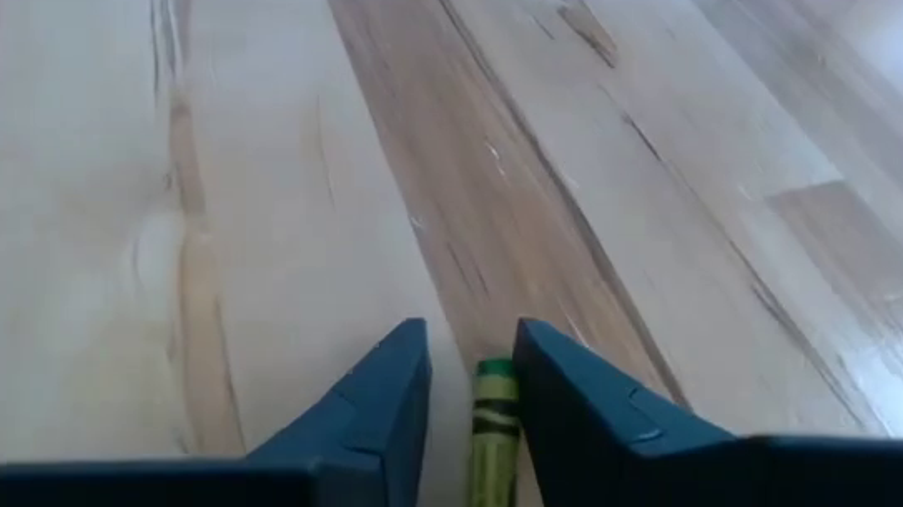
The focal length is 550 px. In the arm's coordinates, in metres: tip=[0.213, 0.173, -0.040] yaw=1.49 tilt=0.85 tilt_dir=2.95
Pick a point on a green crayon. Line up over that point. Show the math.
Green crayon: at (493, 446)
Going straight down, the gripper lands at: (468, 342)
Error right in the picture ~ 0.000 m
Error up in the picture ~ -0.022 m
Picture right, in the arm's axes = (cos(yaw), sin(yaw)) = (cos(1.49), sin(1.49)) = (0.081, 0.997)
Picture up, in the arm's axes = (-sin(yaw), cos(yaw)) = (-0.997, 0.081)
Move = error right * picture right + error up * picture up = 0.000 * (0.081, 0.997) + (-0.022) * (-0.997, 0.081) = (0.022, -0.002) m
Target = tip + move = (0.213, 0.173) + (0.022, -0.002) = (0.235, 0.171) m
Distance to move = sqrt(0.022**2 + (-0.002)**2) = 0.022 m
Lined up before moving (within 0.02 m)? 0.022 >= 0.02, so no
